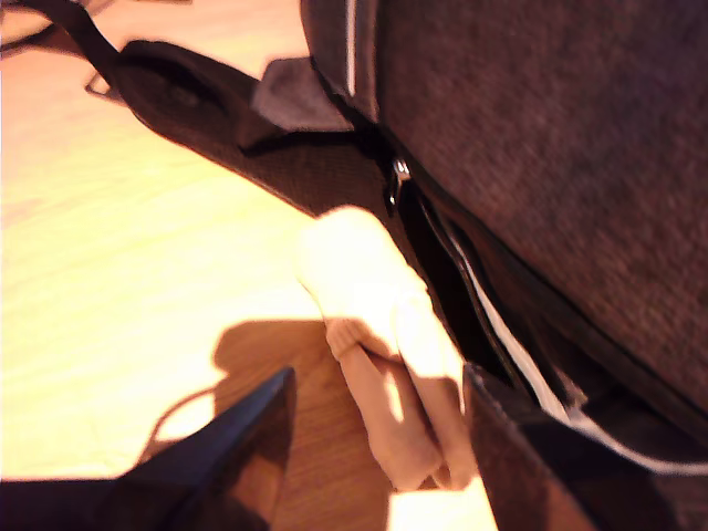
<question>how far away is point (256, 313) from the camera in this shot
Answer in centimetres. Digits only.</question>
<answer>30.7</answer>
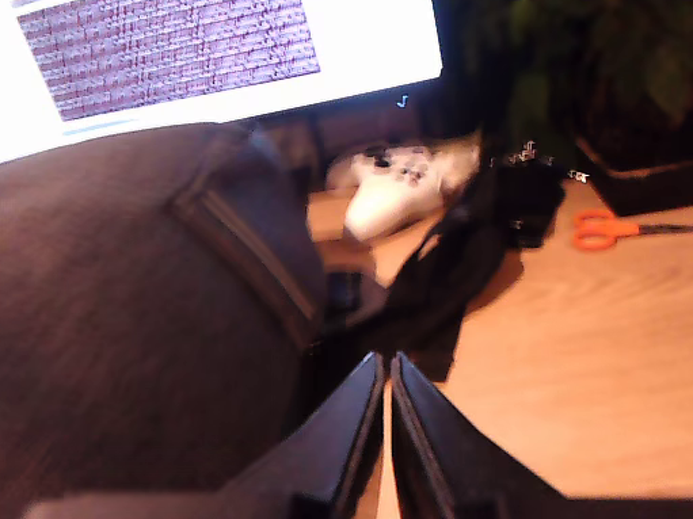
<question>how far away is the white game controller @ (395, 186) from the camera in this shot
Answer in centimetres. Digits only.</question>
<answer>56.8</answer>
